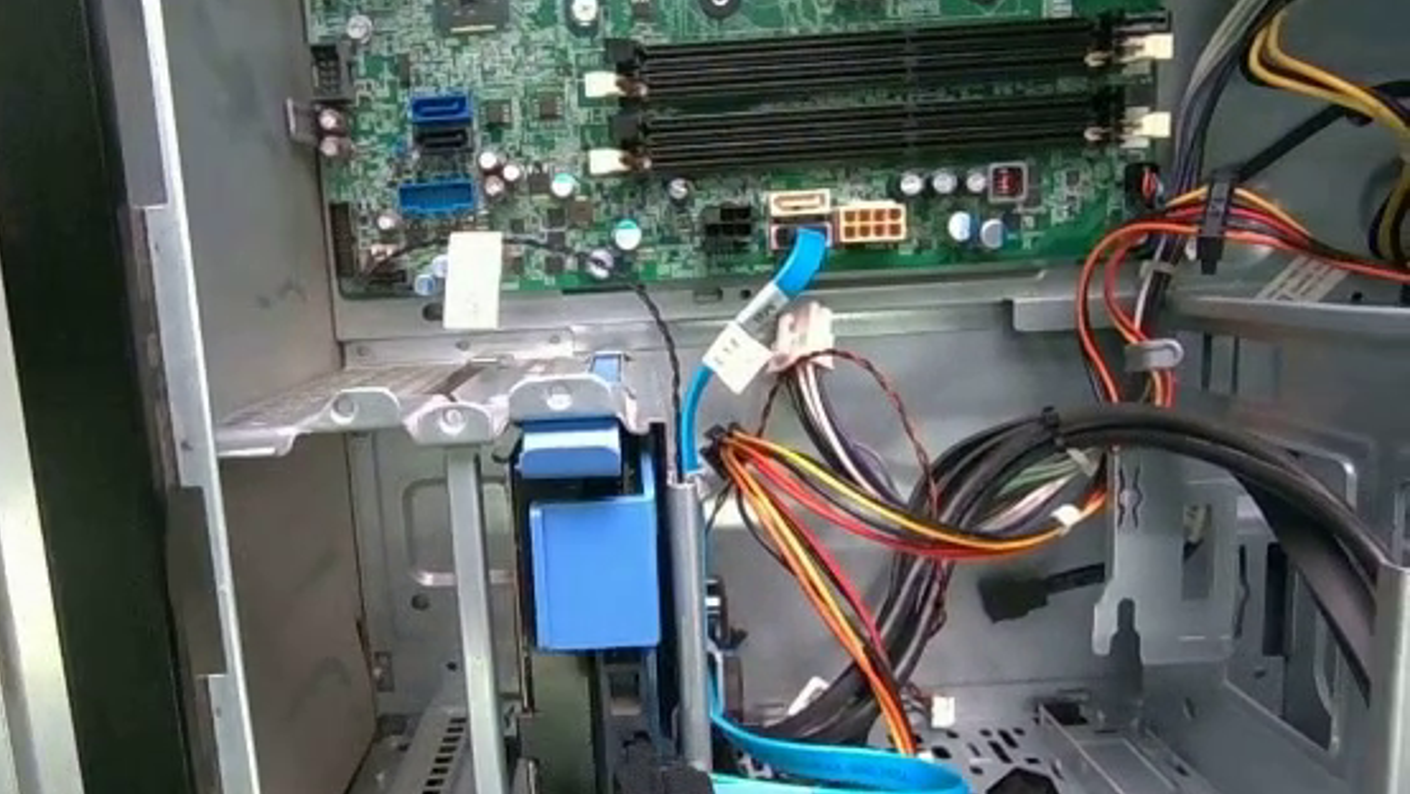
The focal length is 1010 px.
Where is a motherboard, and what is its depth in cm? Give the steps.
Pixel: (642, 36)
Endpoints: (311, 48), (1166, 48)
Size in pixels = 1166 - 311 = 855 px
Actual size ≈ 23.8 cm
Depth = focal length * actual size / size in pixels = 1010 * 23.8 / 855 = 28.1 cm
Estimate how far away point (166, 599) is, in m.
0.159
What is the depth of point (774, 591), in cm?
33.2
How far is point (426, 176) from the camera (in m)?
0.298
